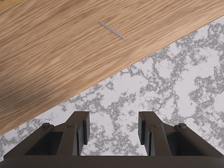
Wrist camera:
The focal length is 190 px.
How far from the camera would you say the surface at (x=146, y=70) is?
42.9in.
Tell me the distance from the camera to the surface at (x=6, y=104).
14.5in.
What's the range from the camera to the surface at (x=152, y=46)?
13.9in.
What's the camera's distance to the surface at (x=33, y=121)?
44.6in.
How far off is the surface at (x=213, y=24) from the surface at (x=33, y=121)?
46.0in.
What distance is there between the surface at (x=146, y=70) and the surface at (x=6, y=104)?
32.8in.
depth from camera for the surface at (x=72, y=102)
44.0in.
